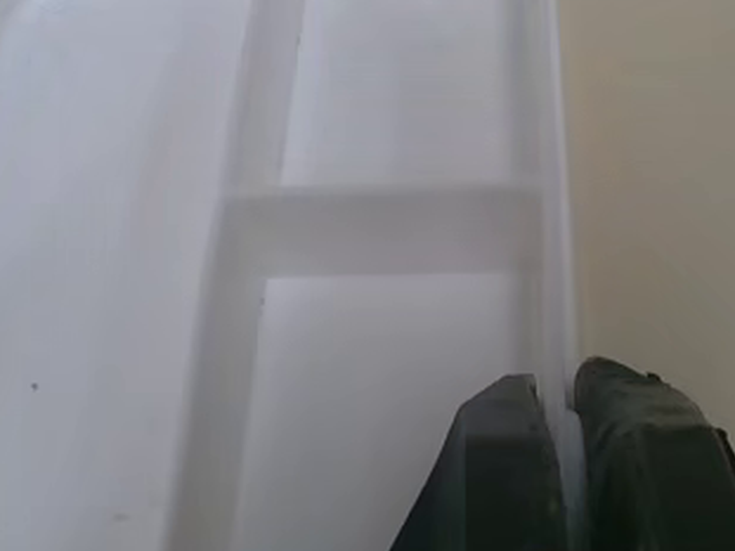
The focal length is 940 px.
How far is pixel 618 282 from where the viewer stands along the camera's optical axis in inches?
4.37

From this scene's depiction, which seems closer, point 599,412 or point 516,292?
point 599,412

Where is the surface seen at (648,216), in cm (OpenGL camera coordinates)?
(3.6, 0.8, -11.5)

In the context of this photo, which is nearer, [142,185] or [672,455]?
[672,455]

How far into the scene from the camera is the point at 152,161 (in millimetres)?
140

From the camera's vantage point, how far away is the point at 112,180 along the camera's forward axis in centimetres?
13.9

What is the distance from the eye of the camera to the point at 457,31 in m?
0.146

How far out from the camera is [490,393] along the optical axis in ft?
0.306

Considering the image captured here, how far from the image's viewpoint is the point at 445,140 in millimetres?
134

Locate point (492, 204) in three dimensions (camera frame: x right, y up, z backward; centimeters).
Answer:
(1.7, 1.0, -12.7)

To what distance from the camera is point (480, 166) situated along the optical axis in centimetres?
13.1

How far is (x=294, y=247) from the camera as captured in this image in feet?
0.419

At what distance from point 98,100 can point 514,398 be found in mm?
87

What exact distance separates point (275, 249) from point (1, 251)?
3.8cm

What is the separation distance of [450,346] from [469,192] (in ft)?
0.078

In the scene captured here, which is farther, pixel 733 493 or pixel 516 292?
pixel 516 292

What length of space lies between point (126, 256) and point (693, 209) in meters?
0.076

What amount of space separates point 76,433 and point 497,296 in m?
0.055

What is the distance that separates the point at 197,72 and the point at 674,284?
0.080 m

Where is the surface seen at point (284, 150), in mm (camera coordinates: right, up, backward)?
(-11, 18, -137)

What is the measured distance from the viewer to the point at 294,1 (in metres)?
0.153
